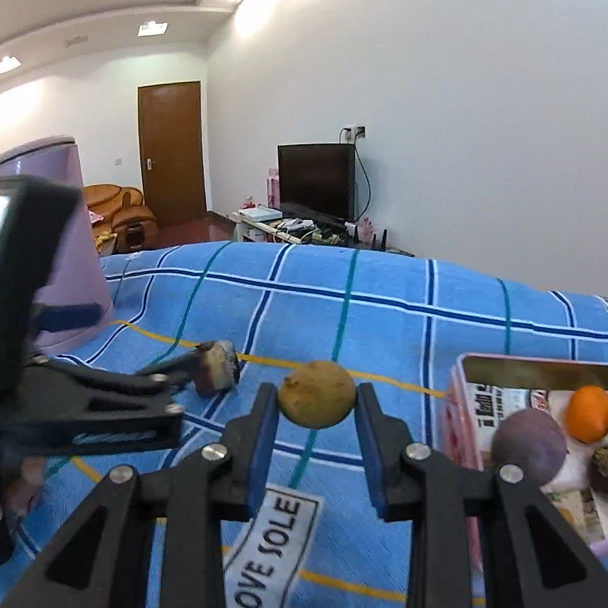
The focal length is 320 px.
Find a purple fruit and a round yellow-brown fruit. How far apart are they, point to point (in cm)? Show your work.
Purple fruit: pixel (529, 448), depth ≈ 13.0 cm
Round yellow-brown fruit: pixel (318, 394), depth ≈ 10.7 cm
Offset in the image plane ≈ 12.4 cm
Depth offset = 13.0 - 10.7 = 2.3 cm
Distance = sqrt(offset in the image plane^2 + depth offset^2) = sqrt(12.4^2 + 2.3^2) = 12.6 cm
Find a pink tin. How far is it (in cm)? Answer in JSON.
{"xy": [549, 366], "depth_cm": 19.0}
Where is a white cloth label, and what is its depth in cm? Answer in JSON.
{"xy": [272, 543], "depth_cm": 13.0}
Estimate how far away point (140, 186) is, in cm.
351.6
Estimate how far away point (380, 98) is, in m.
1.351
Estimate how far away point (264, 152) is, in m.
2.522
